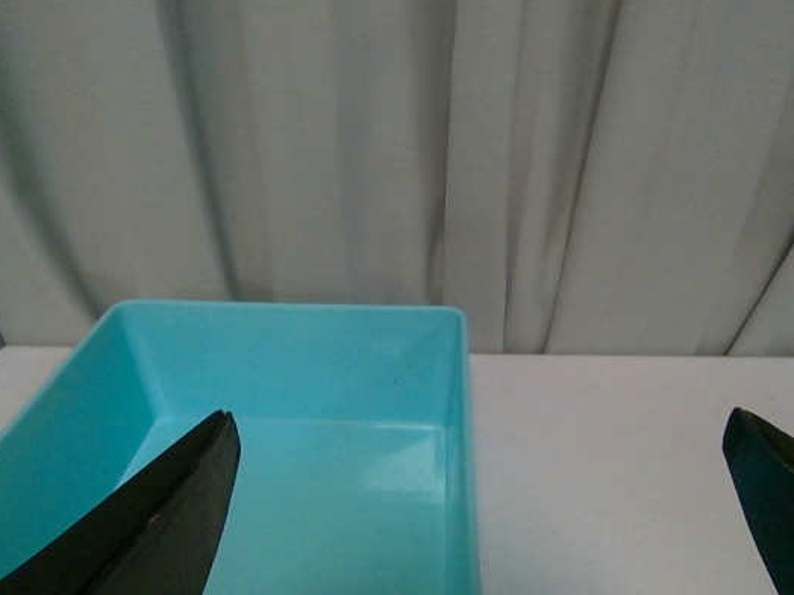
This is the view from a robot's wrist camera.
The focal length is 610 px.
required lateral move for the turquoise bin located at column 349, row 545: left
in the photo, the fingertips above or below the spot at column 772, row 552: above
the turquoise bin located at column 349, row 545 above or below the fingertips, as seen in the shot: below
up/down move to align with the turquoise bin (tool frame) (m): down: 0.253
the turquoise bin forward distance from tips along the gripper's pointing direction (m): 0.164
